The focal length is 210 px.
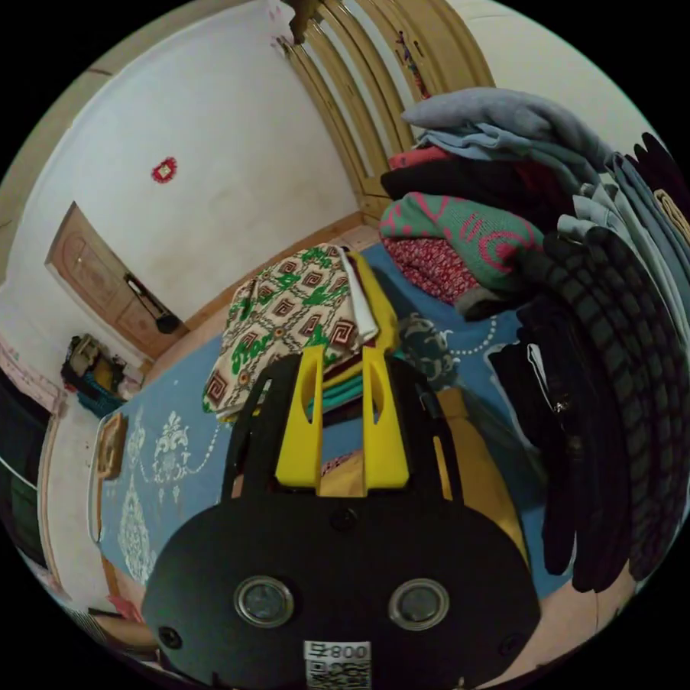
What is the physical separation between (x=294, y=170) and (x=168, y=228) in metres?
1.60

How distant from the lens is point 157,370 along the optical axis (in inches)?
99.38

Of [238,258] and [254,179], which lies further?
[238,258]

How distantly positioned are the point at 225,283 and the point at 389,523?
3.10m

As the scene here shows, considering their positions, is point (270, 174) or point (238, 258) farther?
point (238, 258)

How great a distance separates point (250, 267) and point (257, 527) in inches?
118.01

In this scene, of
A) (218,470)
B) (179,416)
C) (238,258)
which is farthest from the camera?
(238,258)

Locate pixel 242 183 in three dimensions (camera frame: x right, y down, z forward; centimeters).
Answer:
(-113.4, -181.8, 185.9)

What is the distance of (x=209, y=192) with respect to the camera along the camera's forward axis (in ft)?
5.79

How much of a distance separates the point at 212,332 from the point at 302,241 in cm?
162.7

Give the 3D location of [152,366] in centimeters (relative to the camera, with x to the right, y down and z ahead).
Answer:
(-320.0, 31.1, 270.9)

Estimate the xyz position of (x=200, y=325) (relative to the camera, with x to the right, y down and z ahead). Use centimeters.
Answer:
(-206.5, -29.4, 267.8)

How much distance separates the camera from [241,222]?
2156 mm

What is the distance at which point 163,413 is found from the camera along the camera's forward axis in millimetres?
811

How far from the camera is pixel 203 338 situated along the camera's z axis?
94.25 inches

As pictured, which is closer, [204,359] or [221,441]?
[221,441]

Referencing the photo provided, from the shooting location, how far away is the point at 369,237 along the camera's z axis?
239.3 cm

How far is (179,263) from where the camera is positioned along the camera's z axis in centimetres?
211.4

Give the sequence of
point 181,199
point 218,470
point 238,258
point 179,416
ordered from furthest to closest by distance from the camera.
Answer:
point 238,258 > point 181,199 > point 179,416 > point 218,470

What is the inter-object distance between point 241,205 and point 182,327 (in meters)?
1.91

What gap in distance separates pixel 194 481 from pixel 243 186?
2697mm

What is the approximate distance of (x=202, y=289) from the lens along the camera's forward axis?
247.3 centimetres

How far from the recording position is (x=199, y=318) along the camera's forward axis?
8.781 feet
